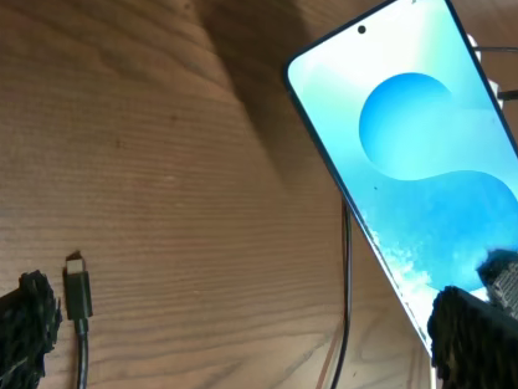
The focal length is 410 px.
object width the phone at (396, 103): 2.8 in.
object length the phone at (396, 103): 4.6 in.
